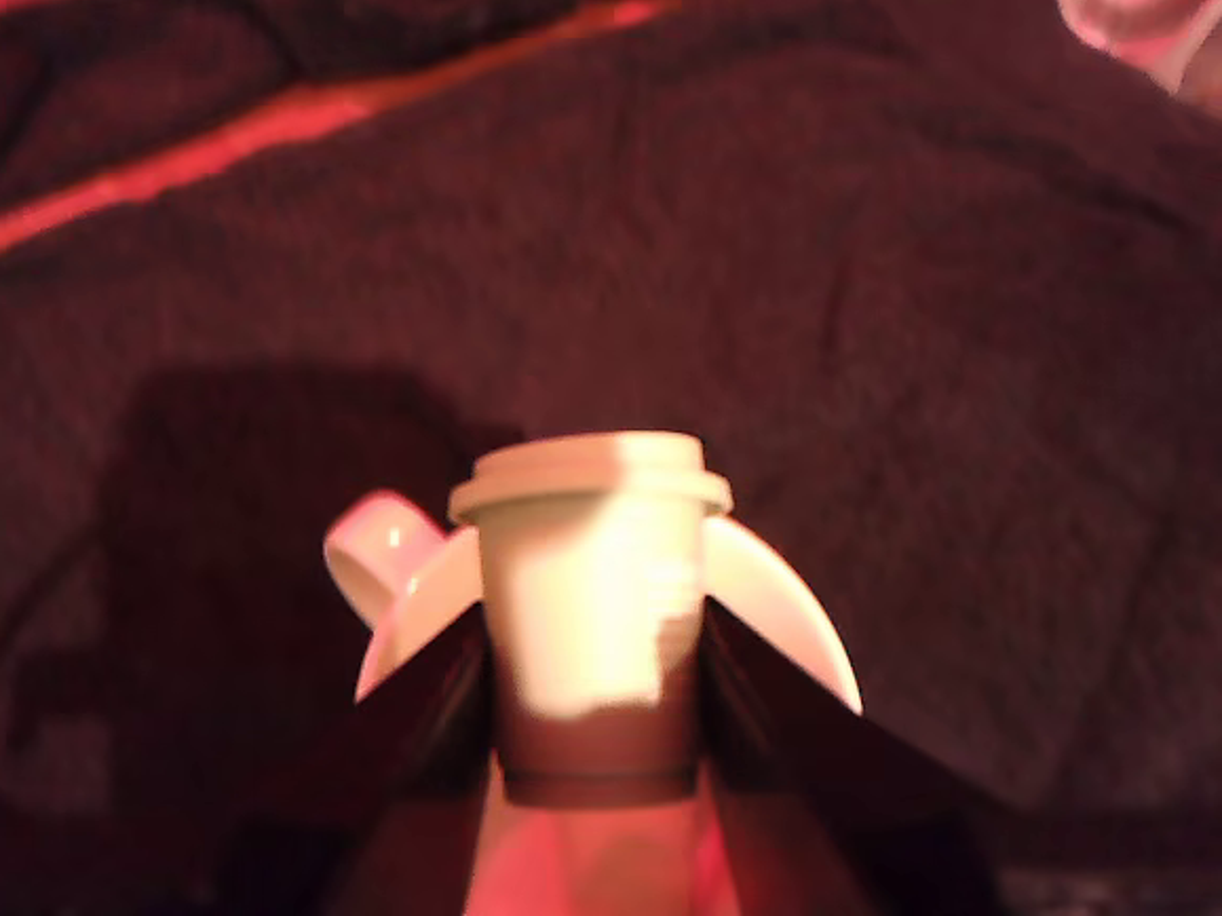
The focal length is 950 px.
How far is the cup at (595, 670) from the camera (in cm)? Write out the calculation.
Physical span ≈ 4.0 cm
Opposite edges: (588, 436), (600, 805)
Span in pixels = √((600 - 588)² + (805 - 436)²) = 369 px
Distance = focal length × physical span / span in pixels = 950 × 4.0 / 369 = 10.3 cm
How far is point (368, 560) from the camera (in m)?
0.180
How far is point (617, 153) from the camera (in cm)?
34.0
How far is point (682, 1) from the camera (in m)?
0.387
